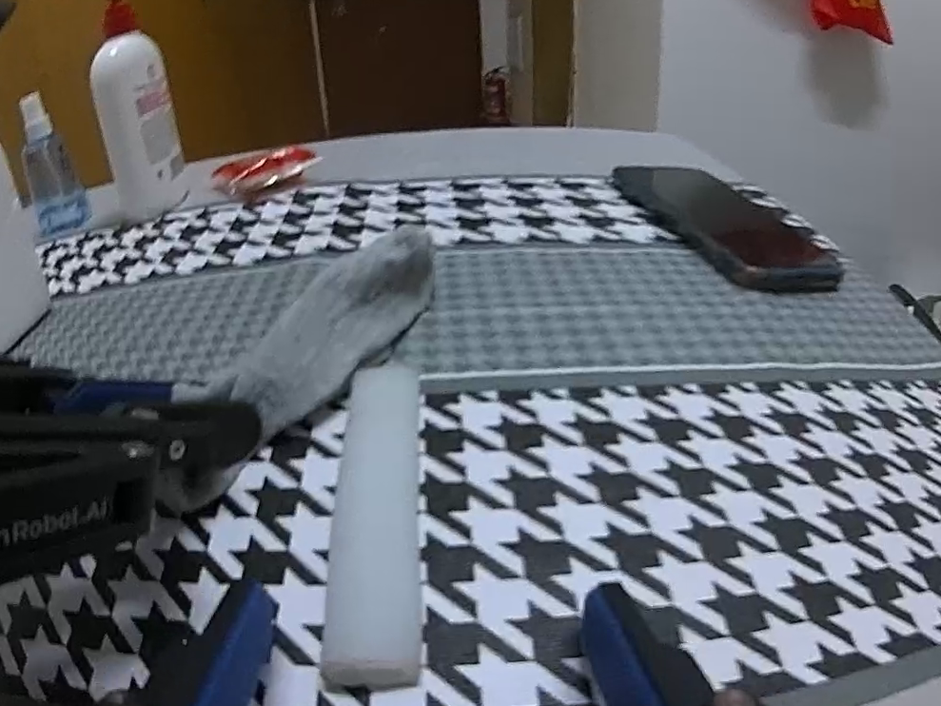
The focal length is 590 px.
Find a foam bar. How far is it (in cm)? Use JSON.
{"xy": [375, 529], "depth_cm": 14.4}
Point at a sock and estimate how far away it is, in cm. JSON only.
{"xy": [330, 339], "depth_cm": 20.5}
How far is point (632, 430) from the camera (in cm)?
17.8
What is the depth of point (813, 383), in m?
0.19
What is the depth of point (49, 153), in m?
0.37
